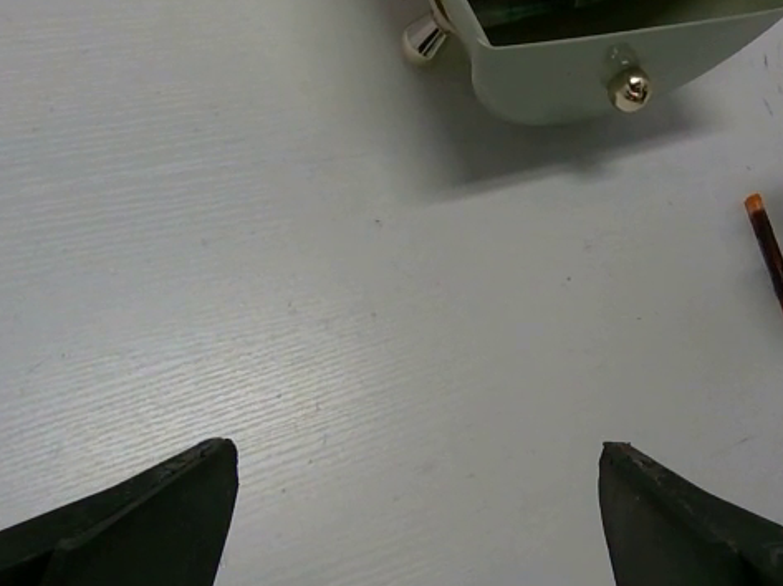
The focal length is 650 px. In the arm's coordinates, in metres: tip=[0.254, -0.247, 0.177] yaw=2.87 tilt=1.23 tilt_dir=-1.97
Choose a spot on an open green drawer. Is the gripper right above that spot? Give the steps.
Open green drawer: at (633, 47)
Where the gripper would land: (304, 527)
Gap right in the picture ≈ 0.136 m
Gap up in the picture ≈ 0.235 m
Picture right, in the arm's axes = (cos(yaw), sin(yaw)) = (cos(2.87), sin(2.87)) = (-0.963, 0.268)
Picture up, in the arm's axes = (-sin(yaw), cos(yaw)) = (-0.268, -0.963)
Move = gap right · picture right + gap up · picture up = 0.136 · (-0.963, 0.268) + 0.235 · (-0.268, -0.963) = (-0.194, -0.190) m
Target = tip + move = (0.254, -0.247) + (-0.194, -0.190) = (0.060, -0.437) m
Distance to move = √((-0.194)² + (-0.190)²) = 0.272 m
Lined up (within 0.02 m)? 0.272 ≥ 0.02, so no
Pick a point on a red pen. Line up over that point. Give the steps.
Red pen: at (782, 283)
Where the gripper would land: (304, 527)
Gap right in the picture ≈ 0.298 m
Gap up in the picture ≈ 0.166 m
Picture right, in the arm's axes = (cos(yaw), sin(yaw)) = (cos(2.87), sin(2.87)) = (-0.963, 0.268)
Picture up, in the arm's axes = (-sin(yaw), cos(yaw)) = (-0.268, -0.963)
Move = gap right · picture right + gap up · picture up = 0.298 · (-0.963, 0.268) + 0.166 · (-0.268, -0.963) = (-0.331, -0.080) m
Target = tip + move = (0.254, -0.247) + (-0.331, -0.080) = (-0.077, -0.327) m
Distance to move = √((-0.331)² + (-0.080)²) = 0.341 m
Lined up already (within 0.02 m)? 0.341 ≥ 0.02, so no
